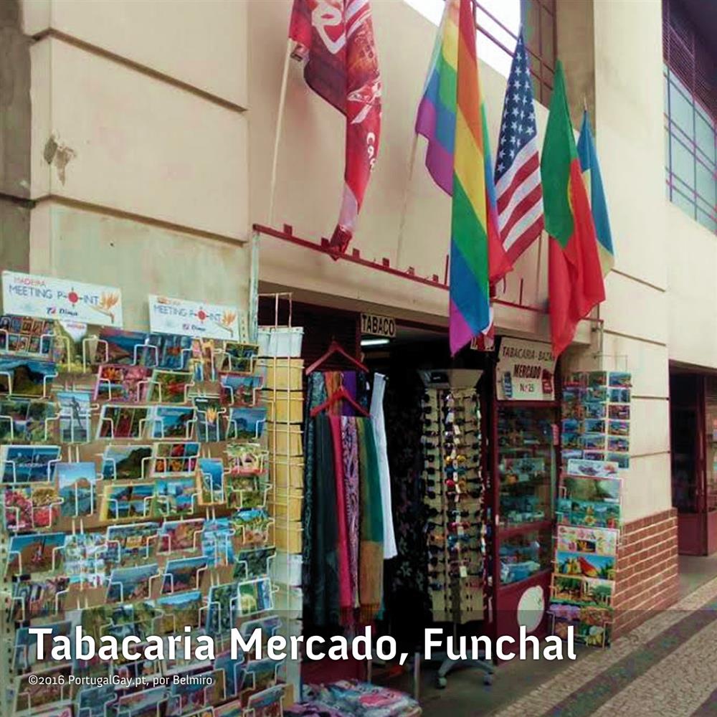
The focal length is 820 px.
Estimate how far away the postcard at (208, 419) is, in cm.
366.0
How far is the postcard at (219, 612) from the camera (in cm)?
365.2
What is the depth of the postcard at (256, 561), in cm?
384.4
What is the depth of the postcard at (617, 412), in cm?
784.2
